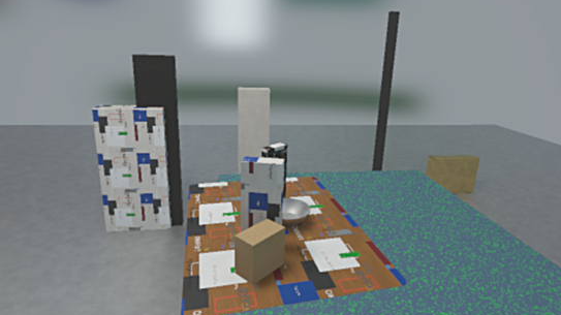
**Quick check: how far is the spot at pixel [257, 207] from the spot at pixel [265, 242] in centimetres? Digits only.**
10.5

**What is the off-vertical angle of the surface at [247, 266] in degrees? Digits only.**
0

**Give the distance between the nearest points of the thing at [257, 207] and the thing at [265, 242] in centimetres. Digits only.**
1.4

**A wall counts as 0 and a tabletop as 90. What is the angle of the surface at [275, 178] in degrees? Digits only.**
0

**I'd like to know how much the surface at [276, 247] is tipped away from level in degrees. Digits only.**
90

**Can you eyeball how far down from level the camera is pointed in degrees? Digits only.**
19

